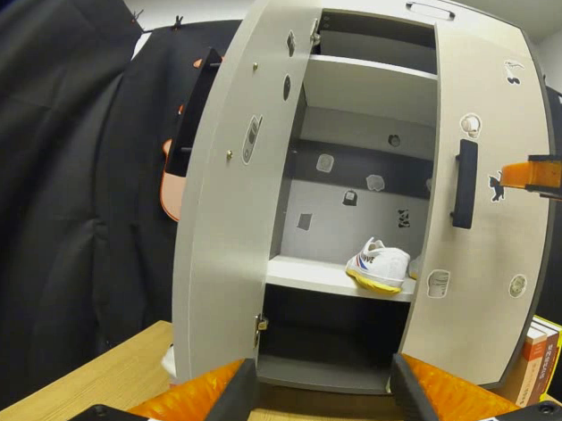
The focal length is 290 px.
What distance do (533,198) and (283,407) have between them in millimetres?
707

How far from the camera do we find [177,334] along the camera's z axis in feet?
0.623

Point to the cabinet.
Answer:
[377,0]

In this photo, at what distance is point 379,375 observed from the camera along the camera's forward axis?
0.488 meters

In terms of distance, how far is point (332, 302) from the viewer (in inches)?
29.10

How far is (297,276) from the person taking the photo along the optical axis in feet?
1.542

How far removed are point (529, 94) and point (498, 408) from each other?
0.595 m

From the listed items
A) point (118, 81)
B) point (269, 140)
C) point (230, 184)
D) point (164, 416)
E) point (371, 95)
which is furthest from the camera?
point (118, 81)

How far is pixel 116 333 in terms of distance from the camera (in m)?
0.843

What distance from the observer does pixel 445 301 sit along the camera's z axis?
0.369 metres

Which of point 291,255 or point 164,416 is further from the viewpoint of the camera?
point 291,255

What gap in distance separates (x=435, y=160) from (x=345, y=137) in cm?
35.2

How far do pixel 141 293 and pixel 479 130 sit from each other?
1.137 metres

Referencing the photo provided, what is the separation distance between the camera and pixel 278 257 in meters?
0.650

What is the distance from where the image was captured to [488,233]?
35.8 centimetres

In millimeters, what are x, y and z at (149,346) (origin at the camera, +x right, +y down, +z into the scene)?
(-416, 449, 711)

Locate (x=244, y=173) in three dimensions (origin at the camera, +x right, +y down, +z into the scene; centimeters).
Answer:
(-3.7, -4.2, 28.3)

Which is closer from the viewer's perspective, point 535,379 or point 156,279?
point 535,379
